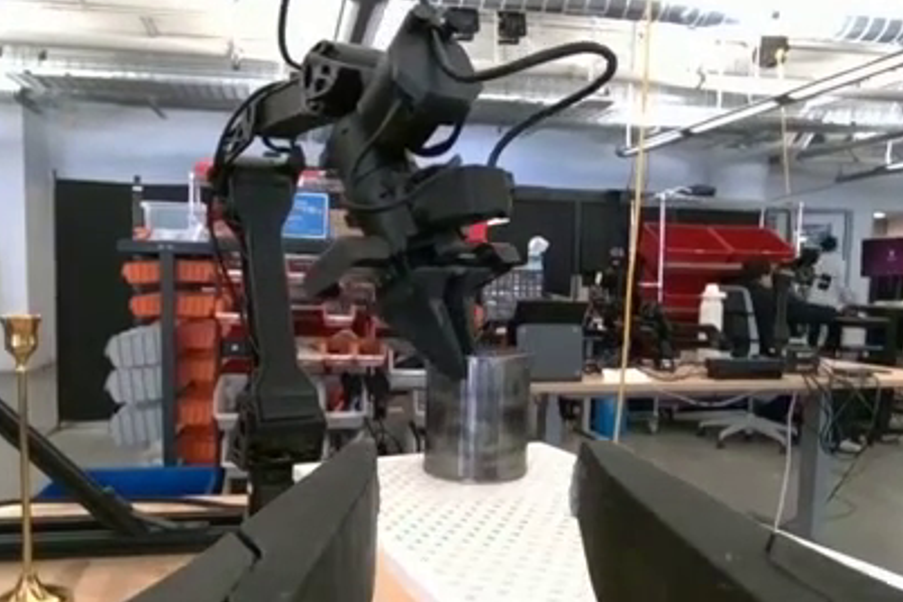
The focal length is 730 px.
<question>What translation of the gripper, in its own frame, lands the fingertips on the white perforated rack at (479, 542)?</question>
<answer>0.029 m right, 0.178 m down, 0.229 m forward</answer>
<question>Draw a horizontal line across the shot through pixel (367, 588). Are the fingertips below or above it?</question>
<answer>above</answer>
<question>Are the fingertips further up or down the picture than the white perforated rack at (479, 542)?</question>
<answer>up</answer>
